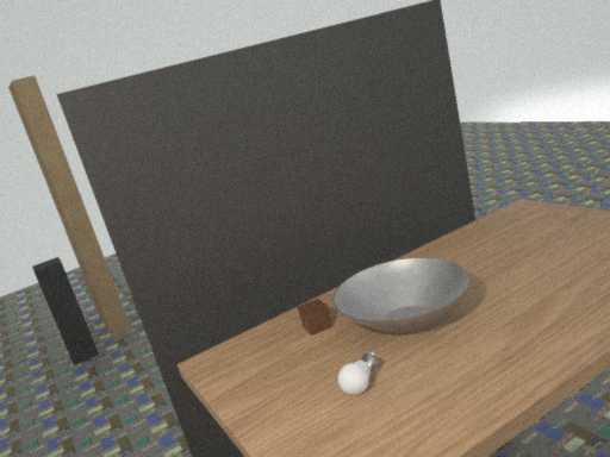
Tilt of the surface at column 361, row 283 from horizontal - 47°
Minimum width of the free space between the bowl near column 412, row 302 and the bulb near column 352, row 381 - 5 cm
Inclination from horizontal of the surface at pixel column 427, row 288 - 39°
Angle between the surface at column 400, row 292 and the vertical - 52°
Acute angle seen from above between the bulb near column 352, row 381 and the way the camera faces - 40°
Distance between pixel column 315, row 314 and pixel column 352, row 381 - 23 cm
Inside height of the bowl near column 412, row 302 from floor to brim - 6 cm
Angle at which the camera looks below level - 17°
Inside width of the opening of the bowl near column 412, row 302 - 23 cm
